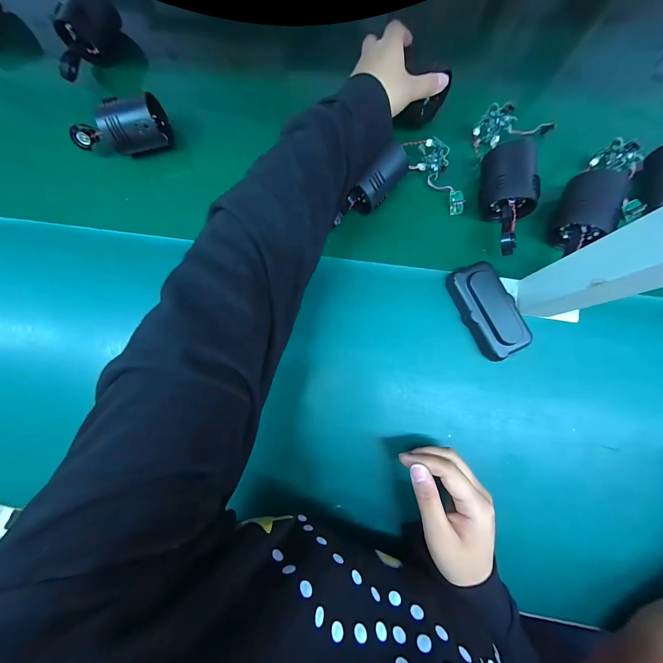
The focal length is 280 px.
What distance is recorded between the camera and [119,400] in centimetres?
13.9

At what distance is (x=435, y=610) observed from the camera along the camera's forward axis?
0.200 m

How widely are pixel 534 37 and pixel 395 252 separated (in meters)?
0.491

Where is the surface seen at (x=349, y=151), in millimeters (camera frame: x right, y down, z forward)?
(15, -150, 234)

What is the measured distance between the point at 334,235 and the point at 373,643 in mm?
369

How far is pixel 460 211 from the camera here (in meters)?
0.340

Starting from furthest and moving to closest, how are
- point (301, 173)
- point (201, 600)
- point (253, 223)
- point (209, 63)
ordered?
point (209, 63)
point (301, 173)
point (253, 223)
point (201, 600)

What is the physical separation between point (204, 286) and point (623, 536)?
457 mm

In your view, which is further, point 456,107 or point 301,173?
point 456,107

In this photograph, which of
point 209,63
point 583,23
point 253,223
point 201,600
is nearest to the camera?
point 201,600

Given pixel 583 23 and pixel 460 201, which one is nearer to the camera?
pixel 460 201

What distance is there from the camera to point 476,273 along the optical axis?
0.303 m

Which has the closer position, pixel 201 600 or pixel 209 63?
pixel 201 600

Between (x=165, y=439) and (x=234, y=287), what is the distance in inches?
3.62

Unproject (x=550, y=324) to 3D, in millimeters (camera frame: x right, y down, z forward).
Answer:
(256, -8, 327)

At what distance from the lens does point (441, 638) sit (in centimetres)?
18.2

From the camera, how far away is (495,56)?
530 mm

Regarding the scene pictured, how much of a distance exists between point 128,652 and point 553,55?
83.4 cm

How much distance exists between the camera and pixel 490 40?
51.8cm

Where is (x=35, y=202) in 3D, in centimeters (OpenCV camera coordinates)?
(-88.4, -38.5, 83.7)

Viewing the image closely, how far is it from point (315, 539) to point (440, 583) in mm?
115

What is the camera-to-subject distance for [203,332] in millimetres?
159

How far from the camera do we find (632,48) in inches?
17.63
